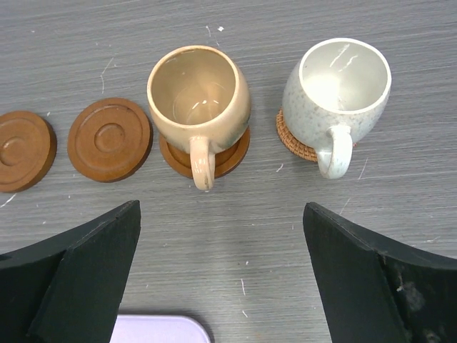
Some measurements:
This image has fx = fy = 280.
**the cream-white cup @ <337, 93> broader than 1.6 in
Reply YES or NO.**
YES

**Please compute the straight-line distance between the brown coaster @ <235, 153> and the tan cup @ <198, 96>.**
3.0 in

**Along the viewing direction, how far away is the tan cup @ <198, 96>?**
12.3 in

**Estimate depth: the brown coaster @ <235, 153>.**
12.7 in

